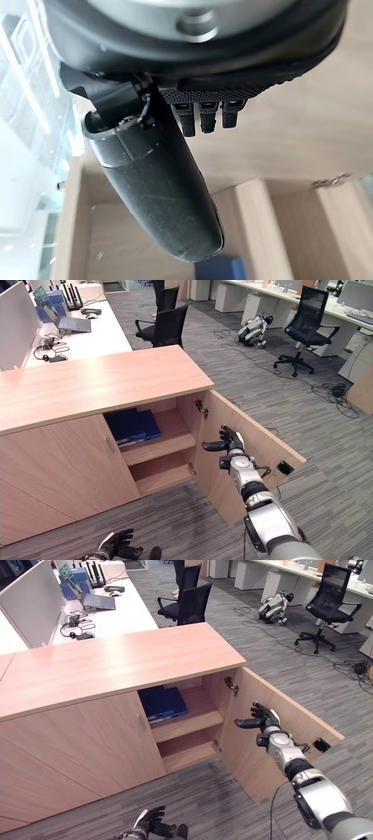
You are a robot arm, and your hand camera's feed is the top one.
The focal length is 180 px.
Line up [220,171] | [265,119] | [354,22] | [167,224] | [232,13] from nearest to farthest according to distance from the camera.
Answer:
[232,13], [167,224], [354,22], [265,119], [220,171]

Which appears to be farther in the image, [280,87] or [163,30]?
[280,87]

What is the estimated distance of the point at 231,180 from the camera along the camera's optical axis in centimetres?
41.5

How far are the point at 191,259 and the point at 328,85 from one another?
0.23 m

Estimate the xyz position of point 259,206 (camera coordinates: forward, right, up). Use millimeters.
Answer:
(405, 170, -138)

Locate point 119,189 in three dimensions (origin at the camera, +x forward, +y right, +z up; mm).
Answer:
(69, -26, -17)

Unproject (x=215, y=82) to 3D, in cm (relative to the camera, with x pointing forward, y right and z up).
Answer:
(6.0, 1.0, 2.2)

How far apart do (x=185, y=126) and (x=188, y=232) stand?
100 mm

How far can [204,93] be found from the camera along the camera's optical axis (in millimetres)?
72

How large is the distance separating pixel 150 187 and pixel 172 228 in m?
0.02

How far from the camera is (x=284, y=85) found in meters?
0.19

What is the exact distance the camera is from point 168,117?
0.06m

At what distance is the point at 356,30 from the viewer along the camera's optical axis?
15.2cm

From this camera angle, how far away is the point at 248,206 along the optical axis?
0.42 metres

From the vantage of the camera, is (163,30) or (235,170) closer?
(163,30)

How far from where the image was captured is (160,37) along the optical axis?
44mm

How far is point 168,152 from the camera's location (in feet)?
0.21

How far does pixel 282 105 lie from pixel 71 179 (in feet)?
0.99

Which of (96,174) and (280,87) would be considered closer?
(280,87)

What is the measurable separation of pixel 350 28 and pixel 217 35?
187mm

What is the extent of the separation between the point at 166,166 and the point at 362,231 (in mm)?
698

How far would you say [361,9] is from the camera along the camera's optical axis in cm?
13.8

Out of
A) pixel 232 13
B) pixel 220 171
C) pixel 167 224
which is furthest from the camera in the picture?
pixel 220 171
